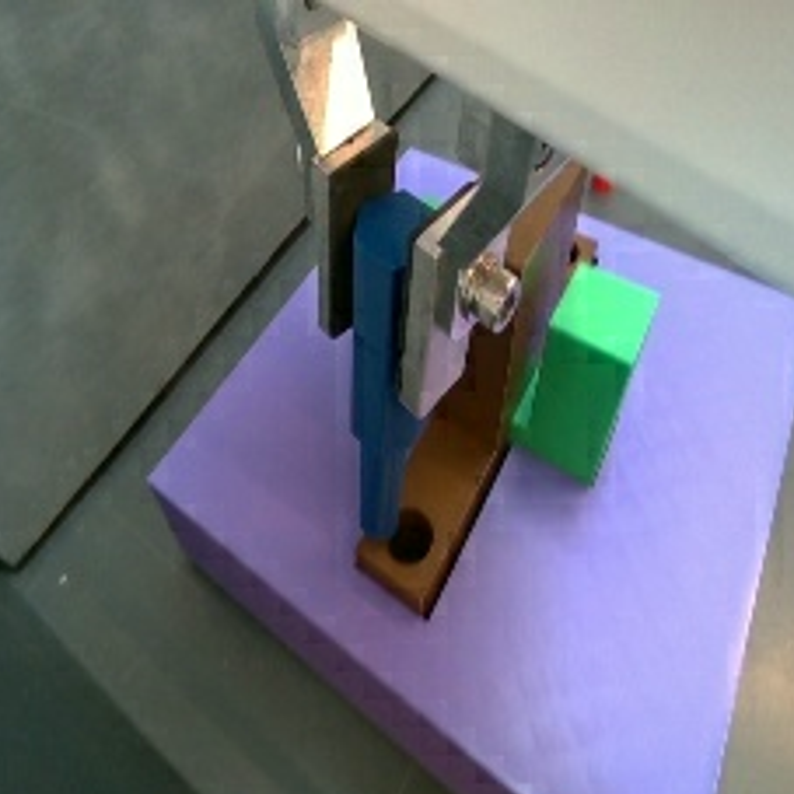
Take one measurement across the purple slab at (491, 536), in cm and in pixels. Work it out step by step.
True span ~ 24.2 cm
Opposite edges: (157, 467), (753, 591)
Apparent span = sqrt((753 - 157)**2 + (591 - 467)**2) = 609 px
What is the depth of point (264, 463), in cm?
24.4
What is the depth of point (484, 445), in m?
0.225
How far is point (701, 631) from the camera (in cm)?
19.4
